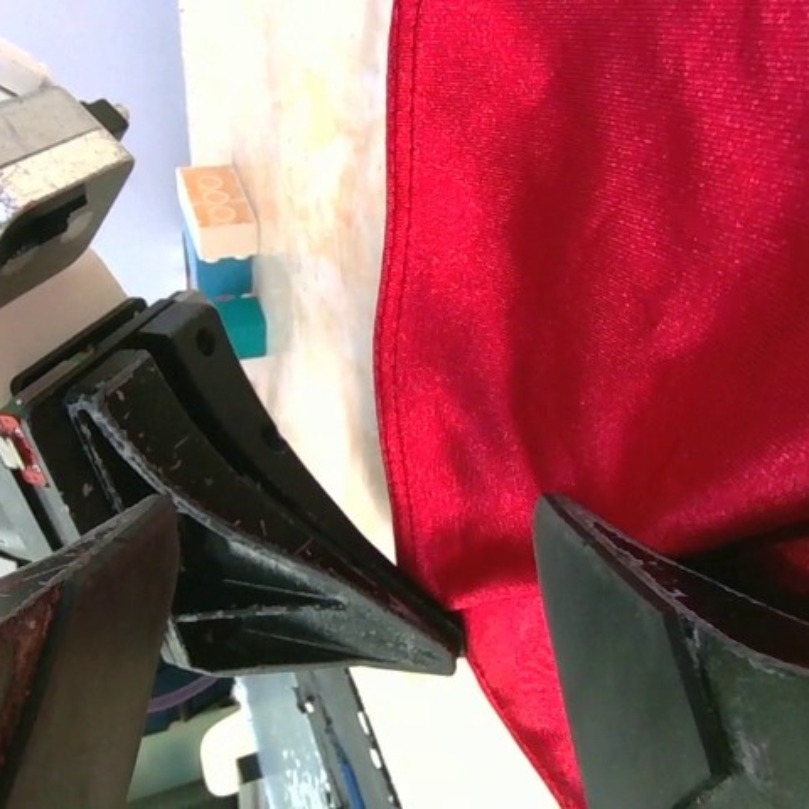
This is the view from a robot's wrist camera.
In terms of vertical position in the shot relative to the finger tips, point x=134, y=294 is further up.
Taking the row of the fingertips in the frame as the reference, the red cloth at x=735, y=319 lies above it.
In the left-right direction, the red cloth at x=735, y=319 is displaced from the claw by 0.053 metres to the right.
